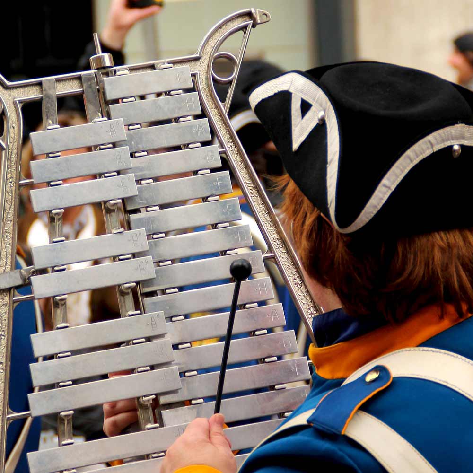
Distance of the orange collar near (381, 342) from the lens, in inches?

Roughly 55.5 in

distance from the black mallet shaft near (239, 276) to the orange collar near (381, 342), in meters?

Roughly 0.210 m

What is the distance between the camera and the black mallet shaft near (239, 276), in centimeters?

Roughly 149.4 cm

